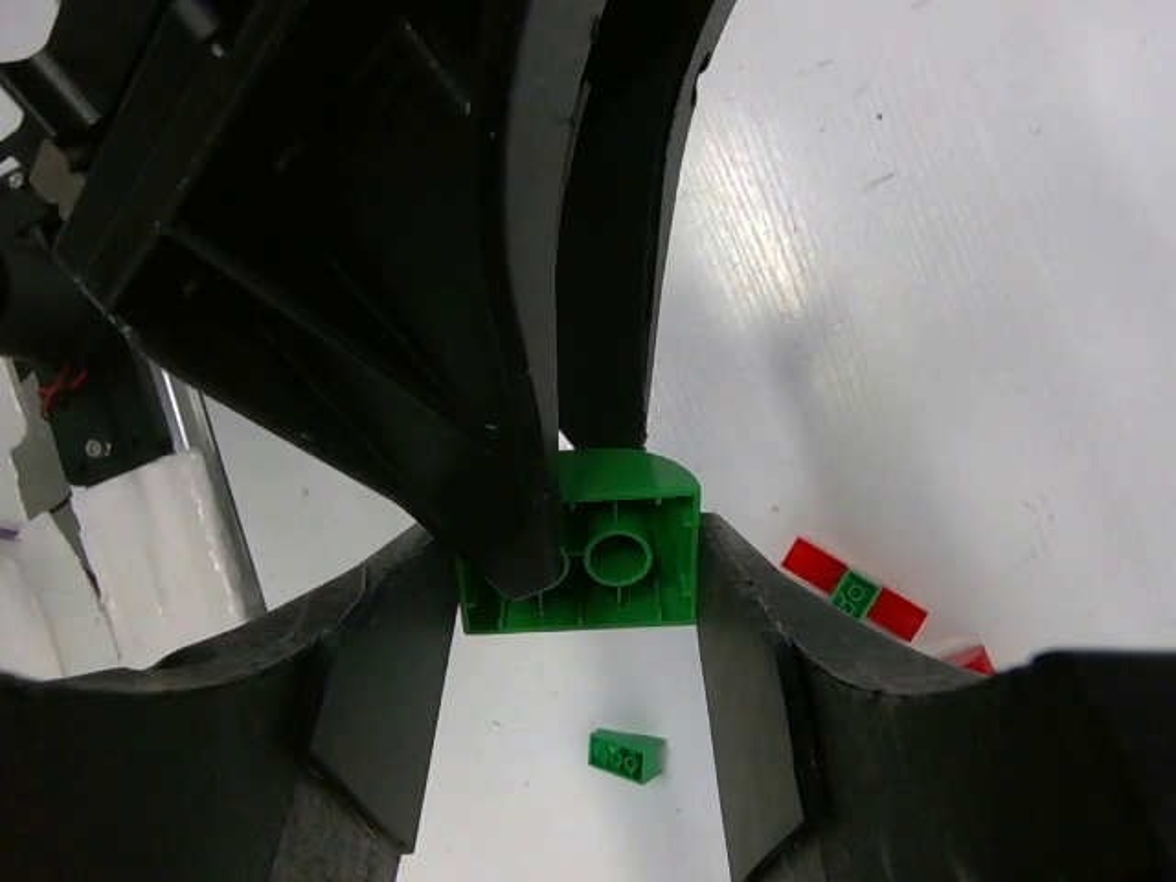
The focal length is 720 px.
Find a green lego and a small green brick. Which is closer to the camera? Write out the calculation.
Green lego: pixel (631, 515), depth ~ 13.8 cm
Small green brick: pixel (855, 596), depth ~ 31.0 cm
Depths: 13.8 < 31.0
Closer to the camera: green lego
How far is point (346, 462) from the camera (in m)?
0.114
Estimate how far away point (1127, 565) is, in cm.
30.8
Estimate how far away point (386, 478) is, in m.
0.117
